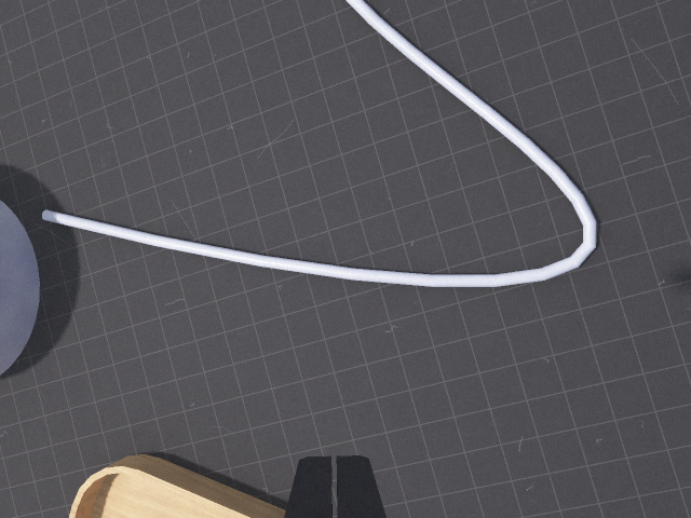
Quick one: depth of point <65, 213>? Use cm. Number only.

26.8

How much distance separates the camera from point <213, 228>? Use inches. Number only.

9.9

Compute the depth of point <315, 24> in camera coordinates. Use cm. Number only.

24.0

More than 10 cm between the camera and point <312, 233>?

Yes

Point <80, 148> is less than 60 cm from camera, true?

Yes

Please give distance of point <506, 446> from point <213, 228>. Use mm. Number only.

145

